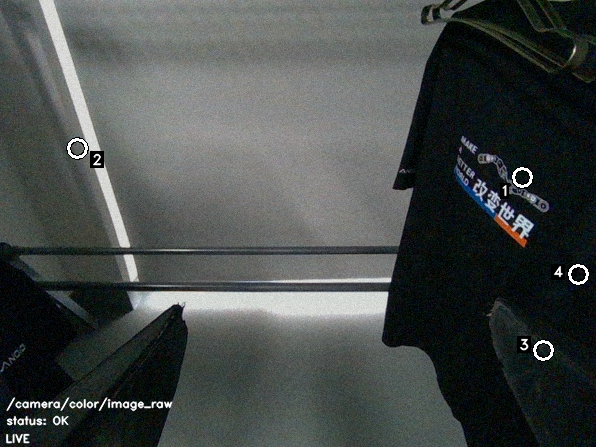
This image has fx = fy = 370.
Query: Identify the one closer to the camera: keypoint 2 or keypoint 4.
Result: The nearer one is keypoint 4.
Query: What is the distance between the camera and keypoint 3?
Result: 3.1 inches or so.
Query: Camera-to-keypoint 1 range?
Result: 19.9 inches or so.
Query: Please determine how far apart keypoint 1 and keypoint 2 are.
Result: Best guess: 59.9 inches.
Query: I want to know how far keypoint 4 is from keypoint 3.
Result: approx 16.0 inches
